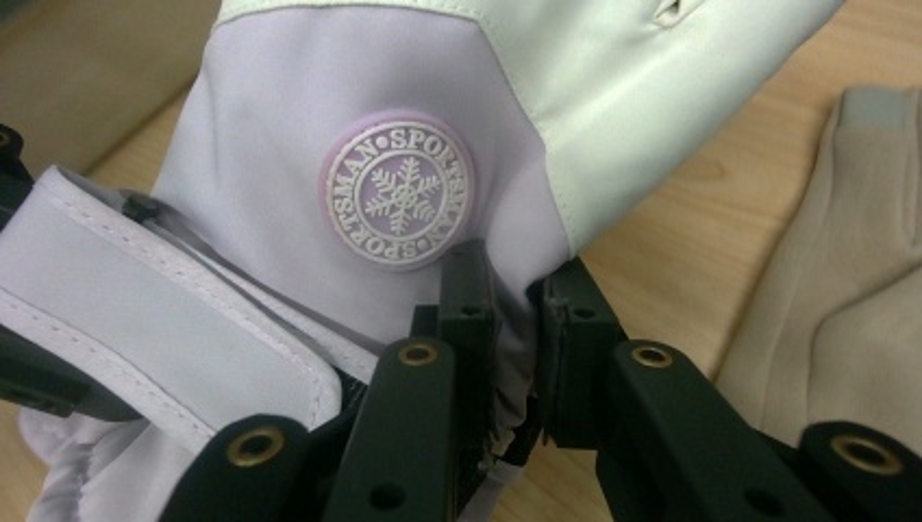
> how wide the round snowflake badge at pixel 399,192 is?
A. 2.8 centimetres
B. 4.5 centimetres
A. 2.8 centimetres
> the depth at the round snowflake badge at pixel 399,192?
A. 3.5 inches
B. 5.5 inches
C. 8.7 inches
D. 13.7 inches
A. 3.5 inches
